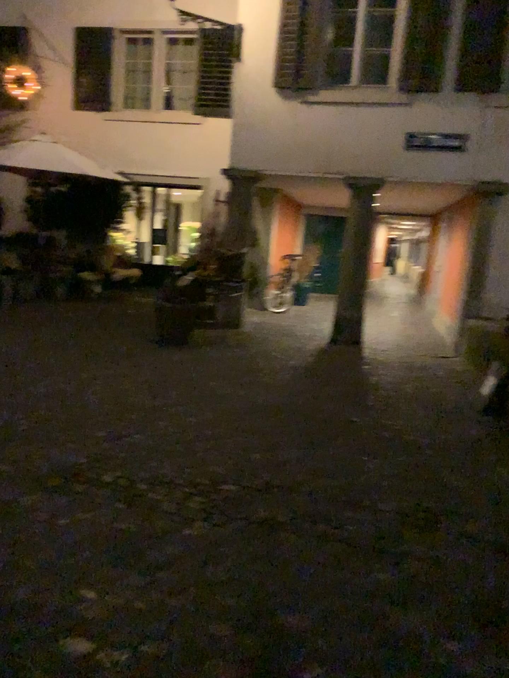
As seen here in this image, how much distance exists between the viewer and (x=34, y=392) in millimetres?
4176

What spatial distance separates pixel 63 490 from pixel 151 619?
103 cm

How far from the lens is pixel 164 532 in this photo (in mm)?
2477

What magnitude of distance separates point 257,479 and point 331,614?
3.79ft

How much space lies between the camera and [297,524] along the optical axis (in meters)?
2.70

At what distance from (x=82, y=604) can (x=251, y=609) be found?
599mm

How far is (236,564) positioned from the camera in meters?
2.30

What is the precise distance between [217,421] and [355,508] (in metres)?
1.39

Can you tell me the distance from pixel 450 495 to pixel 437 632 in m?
1.32

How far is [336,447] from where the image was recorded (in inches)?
150

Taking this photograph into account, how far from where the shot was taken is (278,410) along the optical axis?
4.48 metres

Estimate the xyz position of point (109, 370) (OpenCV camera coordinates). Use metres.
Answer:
(-1.29, 0.35, 4.99)

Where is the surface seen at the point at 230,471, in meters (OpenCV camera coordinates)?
(-0.13, 0.81, 3.22)

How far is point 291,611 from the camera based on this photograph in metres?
2.04

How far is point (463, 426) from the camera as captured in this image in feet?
15.0

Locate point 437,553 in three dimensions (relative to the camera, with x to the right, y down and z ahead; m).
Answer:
(0.85, 1.02, 2.58)

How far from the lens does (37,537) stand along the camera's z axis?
231 centimetres
